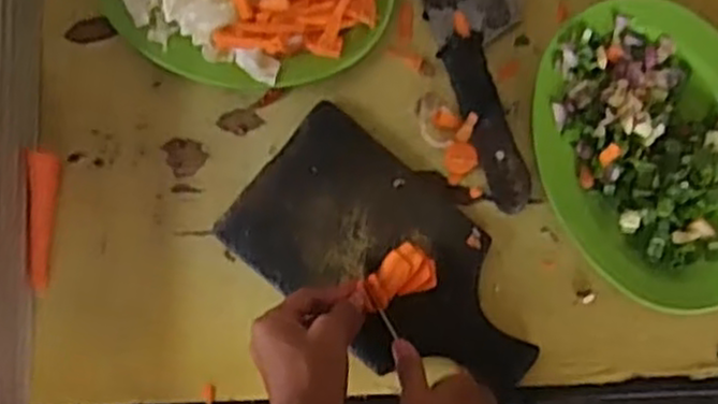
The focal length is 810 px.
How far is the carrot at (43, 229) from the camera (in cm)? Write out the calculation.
Edges: (41, 149), (41, 291)
Real span ≈ 11.5 cm
Apparent span = 291 − 149 = 142 px
Depth = focal length × real span ÷ apparent span = 810 × 11.5 ÷ 142 = 65.6 cm
